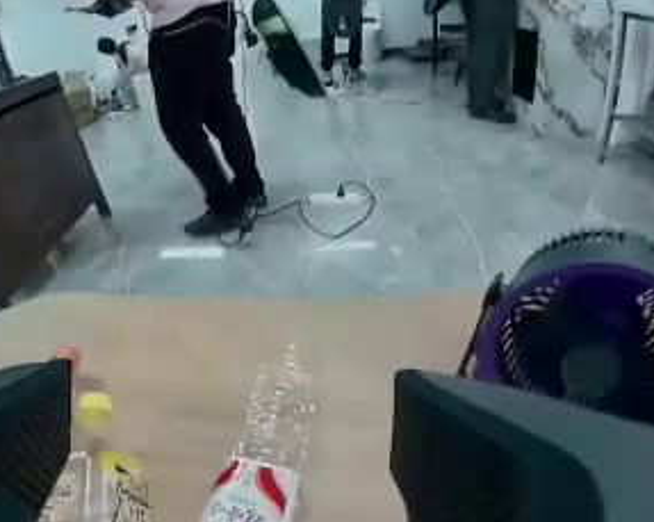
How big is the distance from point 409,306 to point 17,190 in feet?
4.09

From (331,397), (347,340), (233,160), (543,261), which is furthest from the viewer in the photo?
(233,160)

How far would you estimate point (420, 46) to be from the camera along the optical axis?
4256mm

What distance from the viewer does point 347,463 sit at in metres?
0.28

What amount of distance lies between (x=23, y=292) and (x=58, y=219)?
1.093ft

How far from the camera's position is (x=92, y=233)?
1347mm

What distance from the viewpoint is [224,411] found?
0.31m

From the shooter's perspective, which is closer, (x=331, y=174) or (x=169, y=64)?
(x=169, y=64)

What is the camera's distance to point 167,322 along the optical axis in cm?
39.7

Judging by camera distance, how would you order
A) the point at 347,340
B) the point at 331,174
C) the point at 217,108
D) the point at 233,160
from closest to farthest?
the point at 347,340 → the point at 217,108 → the point at 233,160 → the point at 331,174

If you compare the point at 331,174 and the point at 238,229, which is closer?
the point at 238,229

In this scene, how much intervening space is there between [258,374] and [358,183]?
1.32m

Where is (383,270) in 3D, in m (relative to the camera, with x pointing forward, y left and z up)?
(1.132, -0.181, -0.030)

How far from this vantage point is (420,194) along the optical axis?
147.3 cm

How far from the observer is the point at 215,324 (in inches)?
15.62

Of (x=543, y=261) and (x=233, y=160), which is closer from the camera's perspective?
(x=543, y=261)

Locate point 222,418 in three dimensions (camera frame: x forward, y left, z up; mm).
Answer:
(308, 92, -152)

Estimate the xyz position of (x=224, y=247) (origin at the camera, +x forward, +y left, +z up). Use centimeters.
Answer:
(124.7, 37.8, 4.6)

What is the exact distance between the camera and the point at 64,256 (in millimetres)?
1214

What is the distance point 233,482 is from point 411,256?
40.74 inches

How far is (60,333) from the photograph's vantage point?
1.214 ft

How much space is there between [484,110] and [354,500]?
8.151 ft

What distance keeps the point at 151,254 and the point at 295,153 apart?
1021 millimetres
